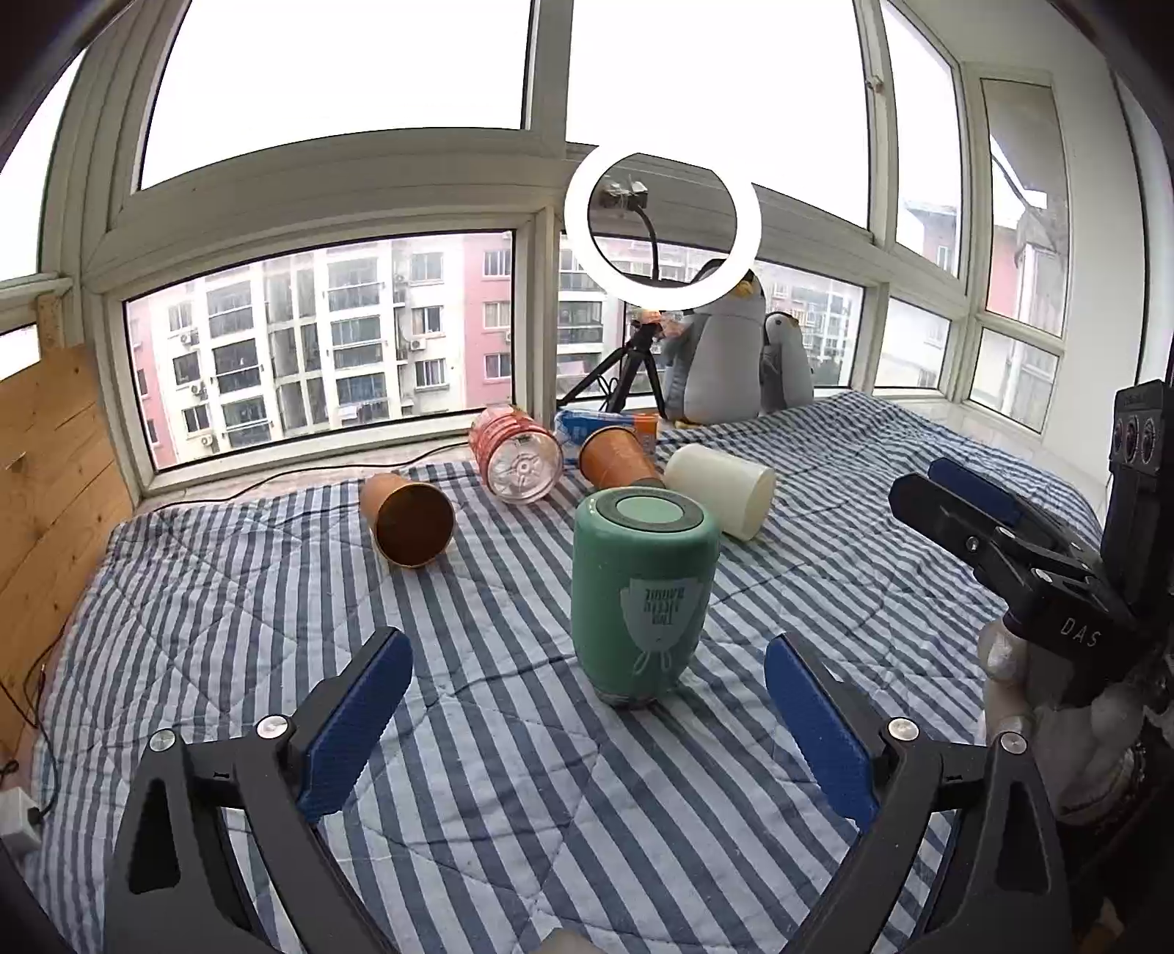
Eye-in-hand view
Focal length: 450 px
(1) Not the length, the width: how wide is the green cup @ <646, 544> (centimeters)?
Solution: 7.0
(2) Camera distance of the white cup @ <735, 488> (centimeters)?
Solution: 39.6
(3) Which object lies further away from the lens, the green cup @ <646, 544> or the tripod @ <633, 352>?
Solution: tripod
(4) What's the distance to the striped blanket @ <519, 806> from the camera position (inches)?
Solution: 7.5
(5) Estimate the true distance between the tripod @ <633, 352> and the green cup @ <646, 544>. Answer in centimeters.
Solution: 48.5
